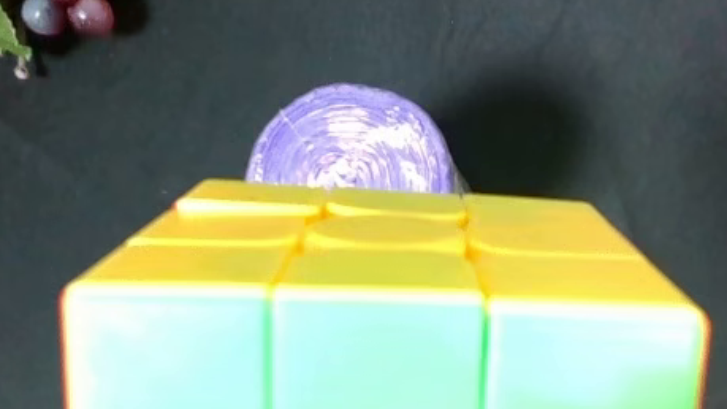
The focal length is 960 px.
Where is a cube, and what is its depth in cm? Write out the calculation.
Pixel: (377, 330)
Endpoints: (273, 366), (481, 375)
Size in the image = √((481 - 273)² + (375 - 366)²) = 208 px
True size ≈ 1.8 cm
Distance = focal length × true size / size in the image = 960 × 1.8 / 208 = 8.3 cm
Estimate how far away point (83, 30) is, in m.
0.41
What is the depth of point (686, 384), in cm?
8.3
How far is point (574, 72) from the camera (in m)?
0.39
